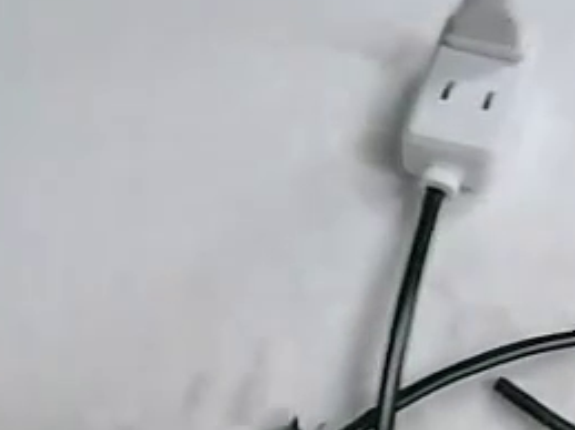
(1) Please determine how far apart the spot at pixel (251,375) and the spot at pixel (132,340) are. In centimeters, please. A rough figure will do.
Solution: That's roughly 3 centimeters.
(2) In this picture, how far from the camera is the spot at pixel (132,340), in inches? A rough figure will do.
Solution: Somewhere near 10 inches.
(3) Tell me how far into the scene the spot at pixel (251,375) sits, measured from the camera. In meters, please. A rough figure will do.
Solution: Roughly 0.25 meters.
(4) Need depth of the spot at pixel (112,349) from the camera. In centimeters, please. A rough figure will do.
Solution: Its depth is about 26 centimeters.
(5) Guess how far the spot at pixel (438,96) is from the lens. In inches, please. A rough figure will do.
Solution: Roughly 11 inches.
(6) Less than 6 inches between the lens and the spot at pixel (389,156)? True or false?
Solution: false
